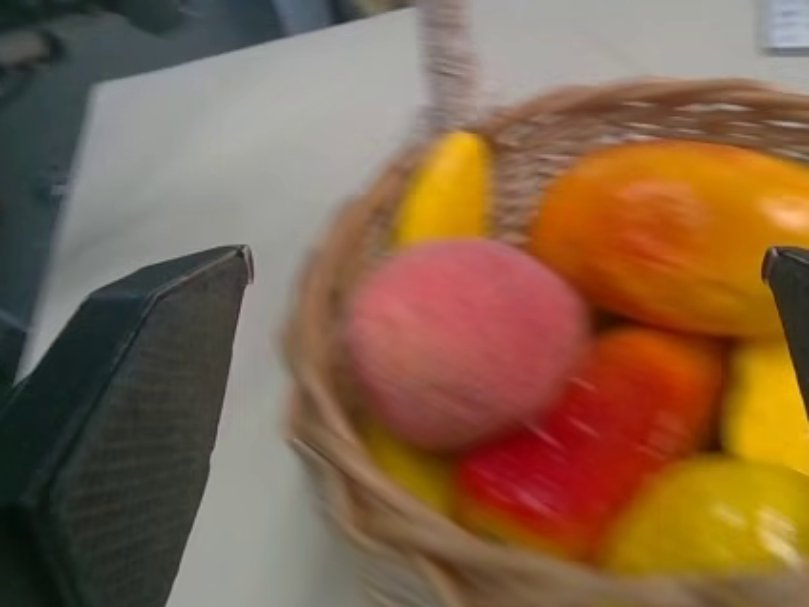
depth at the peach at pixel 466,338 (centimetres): 19.2
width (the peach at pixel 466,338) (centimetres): 6.4
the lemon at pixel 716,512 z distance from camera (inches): 6.7
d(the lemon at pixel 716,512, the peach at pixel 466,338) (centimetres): 7.1
